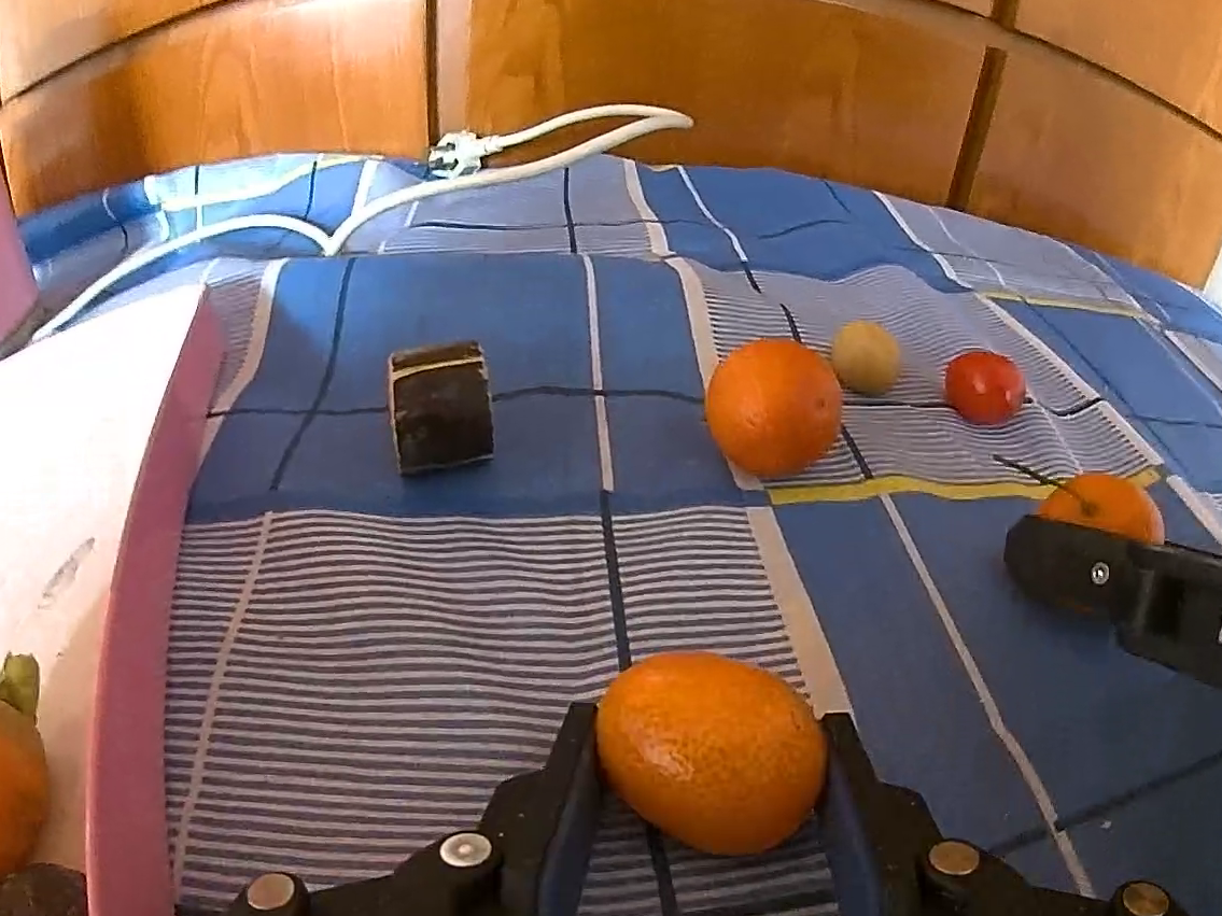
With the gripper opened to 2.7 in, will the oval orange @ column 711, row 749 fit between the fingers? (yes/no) yes
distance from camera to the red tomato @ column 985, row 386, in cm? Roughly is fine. about 22 cm
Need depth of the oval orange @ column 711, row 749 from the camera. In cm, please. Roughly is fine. about 10 cm
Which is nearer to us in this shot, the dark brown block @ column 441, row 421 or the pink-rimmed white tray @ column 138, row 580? the pink-rimmed white tray
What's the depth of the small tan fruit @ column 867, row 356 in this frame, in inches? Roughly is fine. about 9 in
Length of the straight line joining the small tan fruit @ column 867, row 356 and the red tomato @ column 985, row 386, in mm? about 45 mm
